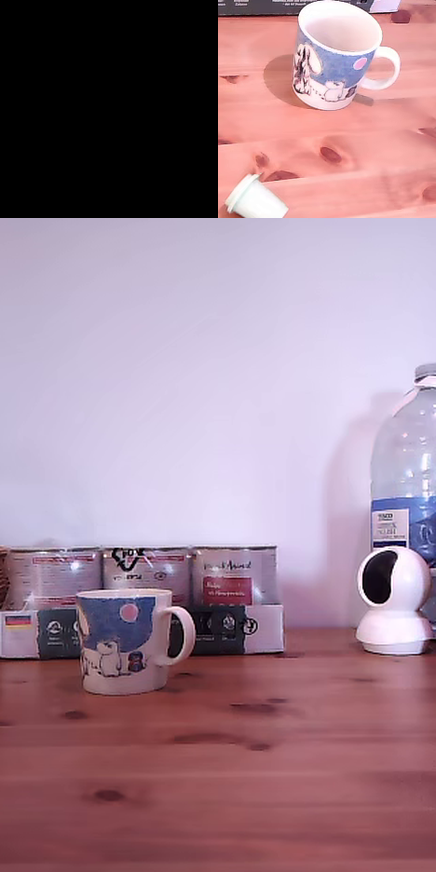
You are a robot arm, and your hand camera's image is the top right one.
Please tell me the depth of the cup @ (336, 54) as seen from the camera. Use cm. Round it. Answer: 38 cm
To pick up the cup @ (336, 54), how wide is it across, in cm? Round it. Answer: 10 cm
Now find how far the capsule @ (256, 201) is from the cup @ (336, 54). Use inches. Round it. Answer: 6 in
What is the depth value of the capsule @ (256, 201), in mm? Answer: 330 mm
